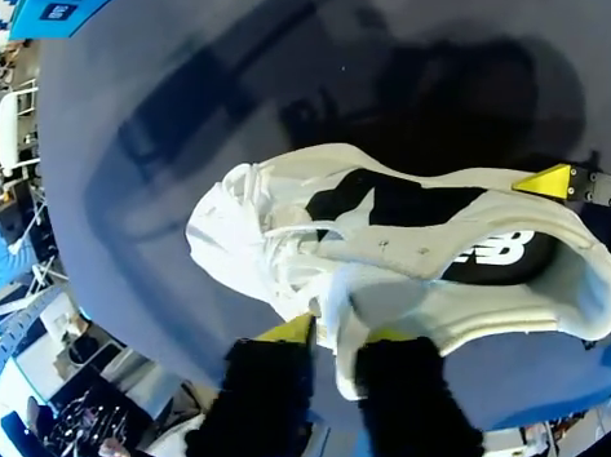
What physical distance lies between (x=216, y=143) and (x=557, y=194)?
0.259 meters

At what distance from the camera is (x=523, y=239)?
135 millimetres

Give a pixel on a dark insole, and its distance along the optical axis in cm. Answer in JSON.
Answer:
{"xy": [499, 261], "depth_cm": 14.6}

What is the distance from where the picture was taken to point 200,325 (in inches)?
13.07

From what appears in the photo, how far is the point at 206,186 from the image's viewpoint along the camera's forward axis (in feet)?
0.798

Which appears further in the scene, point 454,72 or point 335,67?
point 335,67

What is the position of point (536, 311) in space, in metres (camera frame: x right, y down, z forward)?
(0.128, 0.051, 0.108)

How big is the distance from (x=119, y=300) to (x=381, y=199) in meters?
0.497

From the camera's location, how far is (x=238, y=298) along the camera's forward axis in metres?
0.284

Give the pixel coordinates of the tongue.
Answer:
[345, 280]

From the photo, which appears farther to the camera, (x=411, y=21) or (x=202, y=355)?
(x=202, y=355)

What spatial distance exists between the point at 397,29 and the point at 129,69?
11.25 inches

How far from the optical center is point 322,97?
0.181 meters

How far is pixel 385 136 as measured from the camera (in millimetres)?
177

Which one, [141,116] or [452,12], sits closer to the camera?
[452,12]

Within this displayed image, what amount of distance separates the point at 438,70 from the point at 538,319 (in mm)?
172

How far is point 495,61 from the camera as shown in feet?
0.422

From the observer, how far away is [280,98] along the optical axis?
0.191 meters

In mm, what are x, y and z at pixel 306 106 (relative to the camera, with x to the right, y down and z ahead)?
(0, -90, 187)
